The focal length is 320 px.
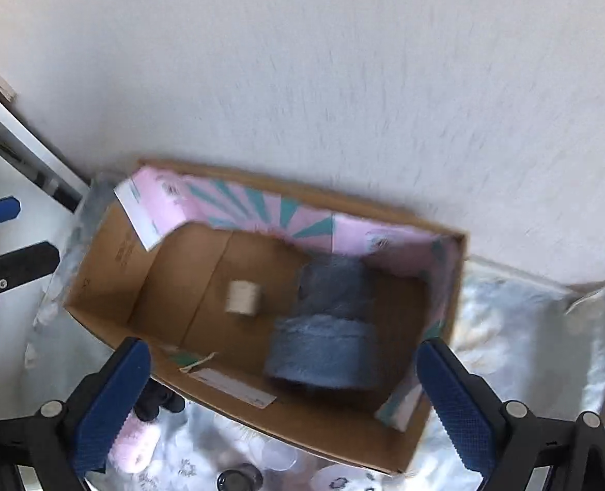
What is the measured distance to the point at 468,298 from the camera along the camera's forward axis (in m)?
0.263

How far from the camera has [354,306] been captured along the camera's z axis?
0.256m

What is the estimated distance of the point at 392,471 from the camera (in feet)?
0.489

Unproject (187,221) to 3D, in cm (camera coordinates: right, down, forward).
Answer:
(-13.6, -2.8, 36.0)

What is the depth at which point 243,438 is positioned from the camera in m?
0.270

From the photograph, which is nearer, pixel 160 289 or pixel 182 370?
pixel 182 370

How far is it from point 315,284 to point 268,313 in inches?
2.99

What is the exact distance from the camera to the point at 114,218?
287 mm

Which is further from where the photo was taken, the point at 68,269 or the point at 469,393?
the point at 68,269

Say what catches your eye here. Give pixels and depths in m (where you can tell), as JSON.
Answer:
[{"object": "dark jar", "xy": [237, 484]}, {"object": "slipper", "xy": [328, 332], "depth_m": 0.233}, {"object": "box", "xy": [111, 270], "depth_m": 0.294}]

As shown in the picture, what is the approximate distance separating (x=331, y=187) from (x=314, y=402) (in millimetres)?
182

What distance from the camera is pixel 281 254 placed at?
0.336 meters

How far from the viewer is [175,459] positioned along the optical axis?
26.0 centimetres

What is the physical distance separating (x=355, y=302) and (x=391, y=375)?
0.077 meters

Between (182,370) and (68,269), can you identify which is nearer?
(182,370)

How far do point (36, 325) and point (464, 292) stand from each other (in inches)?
21.35

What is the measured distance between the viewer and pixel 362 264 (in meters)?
0.282

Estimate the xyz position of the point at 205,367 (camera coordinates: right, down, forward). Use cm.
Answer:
(-8.6, 11.1, 26.2)
